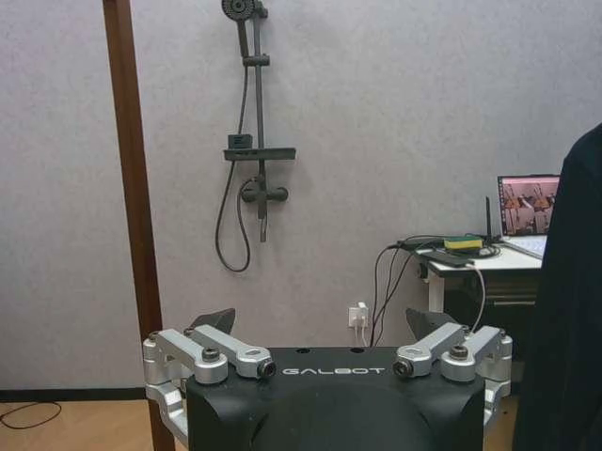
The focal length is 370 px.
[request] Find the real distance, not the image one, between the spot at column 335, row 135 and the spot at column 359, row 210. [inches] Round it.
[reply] 13 in
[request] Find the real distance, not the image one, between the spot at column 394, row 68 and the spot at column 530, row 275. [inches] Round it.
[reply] 37 in
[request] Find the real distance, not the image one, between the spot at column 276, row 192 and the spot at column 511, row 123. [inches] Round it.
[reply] 40 in
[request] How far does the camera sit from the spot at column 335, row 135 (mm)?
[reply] 1533 mm
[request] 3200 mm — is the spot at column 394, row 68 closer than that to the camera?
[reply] yes
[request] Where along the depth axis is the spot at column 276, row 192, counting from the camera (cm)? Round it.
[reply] 153 cm
